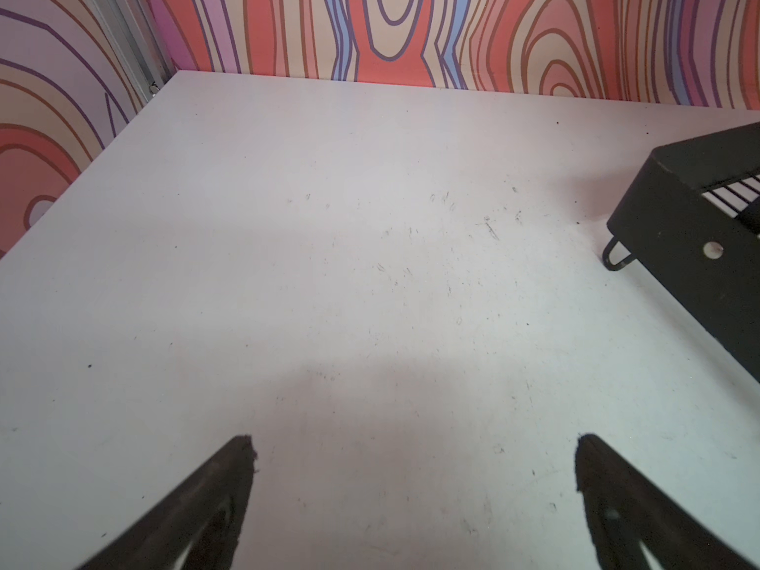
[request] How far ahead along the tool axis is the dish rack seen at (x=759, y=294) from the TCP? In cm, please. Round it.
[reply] 7
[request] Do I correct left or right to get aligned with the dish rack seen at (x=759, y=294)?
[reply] right
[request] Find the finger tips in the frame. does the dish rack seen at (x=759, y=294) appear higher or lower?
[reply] higher
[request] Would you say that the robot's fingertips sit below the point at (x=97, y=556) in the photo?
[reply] no
